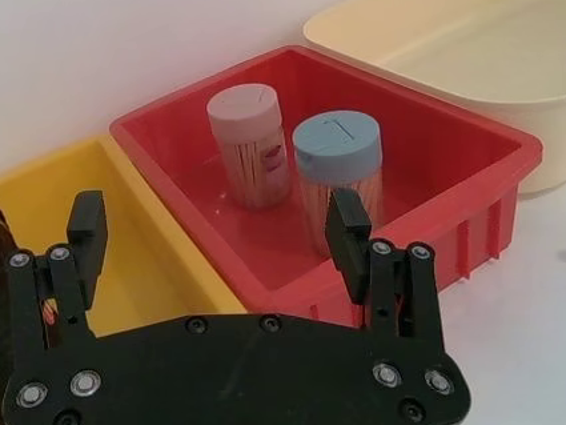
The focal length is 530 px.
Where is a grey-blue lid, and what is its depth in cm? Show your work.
Position in the image: (336, 143)
Endpoints: (294, 147), (380, 147)
Apparent size = 380 − 294 = 86 px
Actual size ≈ 4.5 cm
Distance = focal length × actual size ÷ apparent size = 530 × 4.5 ÷ 86 = 27.7 cm
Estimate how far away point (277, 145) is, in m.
0.358
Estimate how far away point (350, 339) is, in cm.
11.3
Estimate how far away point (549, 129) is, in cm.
31.1
